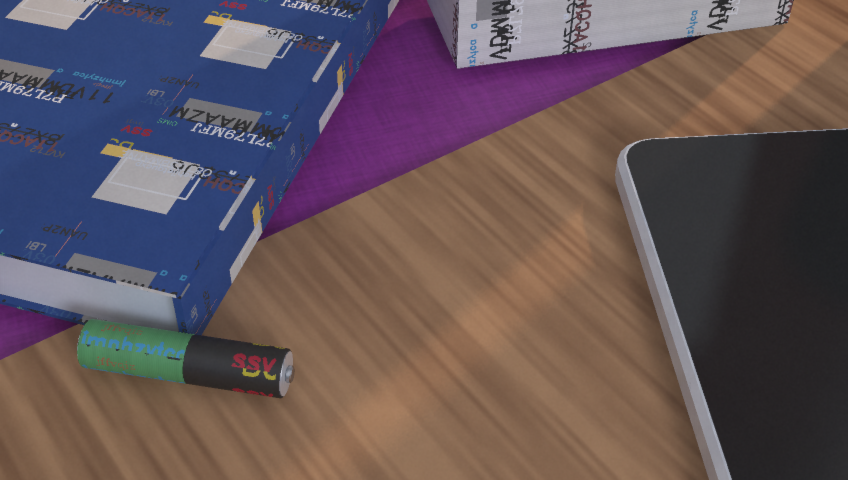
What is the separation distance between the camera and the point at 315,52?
0.30m

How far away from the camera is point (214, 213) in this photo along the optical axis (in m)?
0.26

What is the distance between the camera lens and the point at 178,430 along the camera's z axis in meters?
0.24

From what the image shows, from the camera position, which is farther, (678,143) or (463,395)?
(678,143)

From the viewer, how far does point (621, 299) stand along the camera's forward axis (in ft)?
0.87

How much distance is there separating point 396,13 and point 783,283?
151 mm

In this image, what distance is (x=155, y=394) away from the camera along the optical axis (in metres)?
0.25

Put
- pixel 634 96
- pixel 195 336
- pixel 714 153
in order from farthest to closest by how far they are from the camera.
pixel 634 96 > pixel 714 153 > pixel 195 336

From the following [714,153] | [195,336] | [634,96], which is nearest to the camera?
[195,336]

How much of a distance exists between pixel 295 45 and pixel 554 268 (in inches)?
3.63

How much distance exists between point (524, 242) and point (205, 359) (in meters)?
0.08

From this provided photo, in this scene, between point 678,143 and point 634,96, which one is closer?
point 678,143

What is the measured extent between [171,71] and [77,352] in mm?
85

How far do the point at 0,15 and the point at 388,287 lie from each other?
136 mm

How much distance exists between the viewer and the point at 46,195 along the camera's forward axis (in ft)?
0.86

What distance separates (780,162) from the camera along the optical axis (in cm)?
28.9

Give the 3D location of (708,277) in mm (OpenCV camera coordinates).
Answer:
(63, 8, 260)

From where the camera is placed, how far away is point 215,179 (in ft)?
0.88

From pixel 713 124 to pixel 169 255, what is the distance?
150 millimetres

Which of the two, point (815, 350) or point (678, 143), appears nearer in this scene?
point (815, 350)

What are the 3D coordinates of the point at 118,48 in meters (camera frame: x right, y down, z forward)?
(-0.080, -0.050, 0.304)

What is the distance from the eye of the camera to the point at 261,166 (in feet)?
0.89

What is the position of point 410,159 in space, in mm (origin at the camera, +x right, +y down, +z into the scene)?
(-4, -21, 305)
